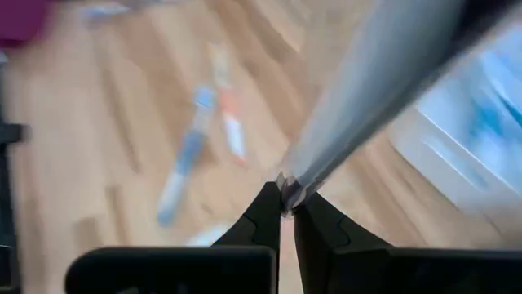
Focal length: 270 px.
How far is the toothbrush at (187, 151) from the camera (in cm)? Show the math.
True size ≈ 19.2 cm
Edge pixels: (163, 226), (209, 88)
Size in the image = √((209 - 163)² + (226 - 88)²) = 145 px
Distance = focal length × true size / size in the image = 270 × 19.2 / 145 = 35.8 cm
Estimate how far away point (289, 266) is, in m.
0.27
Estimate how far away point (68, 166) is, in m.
0.32
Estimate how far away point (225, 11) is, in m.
0.45
